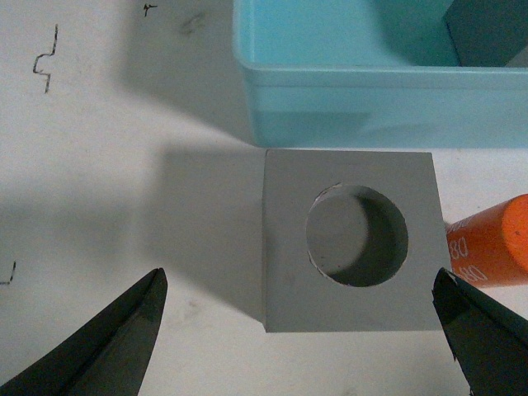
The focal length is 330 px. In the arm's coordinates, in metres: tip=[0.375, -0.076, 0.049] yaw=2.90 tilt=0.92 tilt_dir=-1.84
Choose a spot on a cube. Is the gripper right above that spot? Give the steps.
Cube: pixel (351, 239)
Spot straight below the gripper: (276, 292)
Error right in the picture ~ 0.039 m
Error up in the picture ~ 0.028 m
Picture right, in the arm's axes = (cos(yaw), sin(yaw)) = (cos(2.90), sin(2.90)) = (-0.971, 0.239)
Picture up, in the arm's axes = (-sin(yaw), cos(yaw)) = (-0.239, -0.971)
Move = error right * picture right + error up * picture up = 0.039 * (-0.971, 0.239) + 0.028 * (-0.239, -0.971) = (-0.045, -0.018) m
New position = tip + move = (0.375, -0.076) + (-0.045, -0.018) = (0.330, -0.094) m
Length of the move = sqrt((-0.045)**2 + (-0.018)**2) = 0.048 m
Lined up (within 0.02 m)? 0.048 >= 0.02, so no
